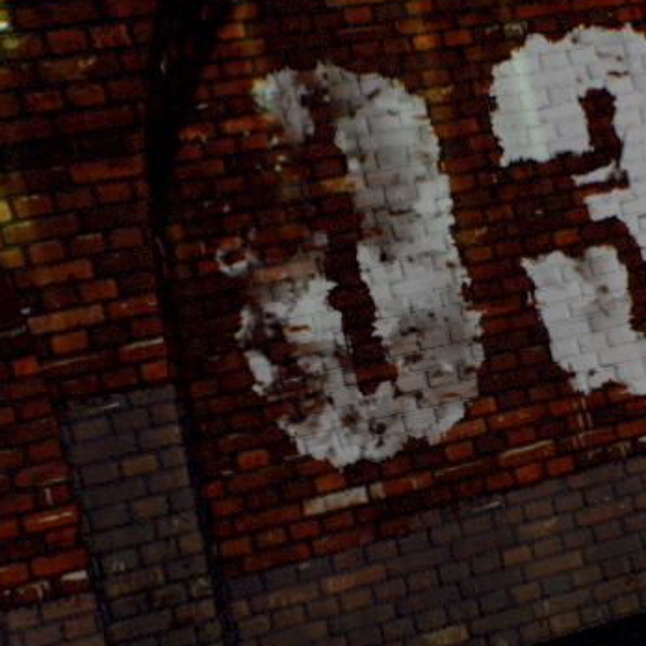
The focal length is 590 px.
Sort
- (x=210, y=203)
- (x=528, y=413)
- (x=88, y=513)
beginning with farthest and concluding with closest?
(x=210, y=203), (x=528, y=413), (x=88, y=513)

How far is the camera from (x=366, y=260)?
2.92 meters

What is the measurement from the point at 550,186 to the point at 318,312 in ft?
4.37

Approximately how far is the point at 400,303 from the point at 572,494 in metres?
1.26

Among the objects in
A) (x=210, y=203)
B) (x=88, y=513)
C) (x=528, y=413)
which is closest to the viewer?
(x=88, y=513)

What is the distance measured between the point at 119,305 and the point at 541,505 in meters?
2.09

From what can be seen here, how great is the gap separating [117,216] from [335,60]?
1.30 m

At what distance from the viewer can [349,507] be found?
2707 mm

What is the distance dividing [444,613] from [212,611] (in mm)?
1032

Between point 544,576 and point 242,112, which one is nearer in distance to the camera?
point 544,576

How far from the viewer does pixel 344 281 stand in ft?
9.55

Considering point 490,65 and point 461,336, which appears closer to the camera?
point 461,336

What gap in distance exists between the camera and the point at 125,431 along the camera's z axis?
2623mm

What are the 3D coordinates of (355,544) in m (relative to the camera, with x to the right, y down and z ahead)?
(0.15, 1.03, 2.67)

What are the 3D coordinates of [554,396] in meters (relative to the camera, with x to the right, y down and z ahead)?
(1.14, 0.36, 2.75)

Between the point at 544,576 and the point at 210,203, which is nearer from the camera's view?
the point at 544,576

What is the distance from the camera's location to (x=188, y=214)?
3.00 m

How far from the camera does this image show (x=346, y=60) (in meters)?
3.12

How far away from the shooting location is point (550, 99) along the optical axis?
3033mm

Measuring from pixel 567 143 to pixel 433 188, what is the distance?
2.43 feet

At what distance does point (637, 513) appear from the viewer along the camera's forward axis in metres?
2.62

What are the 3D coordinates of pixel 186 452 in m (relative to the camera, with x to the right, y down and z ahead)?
(-0.56, 0.57, 2.64)

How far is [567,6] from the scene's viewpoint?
10.2 ft
